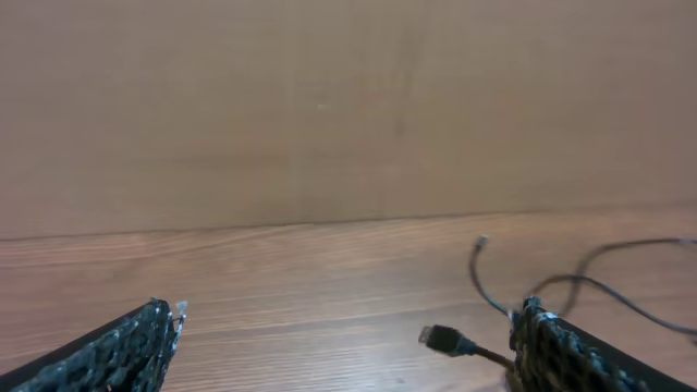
Input: In the actual world, pixel (317, 266) is how far from pixel (296, 184)? Round it. Tell me briefly.
Output: Pixel (317, 266) and pixel (296, 184) are 12 cm apart.
Input: Checking: how far is pixel (525, 84) from pixel (288, 184)? Round it. Tell me briefly.
Output: The segment joining pixel (525, 84) and pixel (288, 184) has a length of 33 cm.
Input: What is the depth value of pixel (317, 266)? Round it. Tell me briefly.
Output: Pixel (317, 266) sits 52 cm from the camera.
Input: How far back from pixel (211, 151) is pixel (584, 270) along the optical axis? Round it. Tell me briefly.
Output: The distance from the camera to pixel (584, 270) exceeds that to pixel (211, 151) by 11 cm.
Input: which one closer to camera, pixel (525, 84) or pixel (191, 196)? Tell me briefly.
Output: Of pixel (525, 84) and pixel (191, 196), the camera is closer to pixel (525, 84).
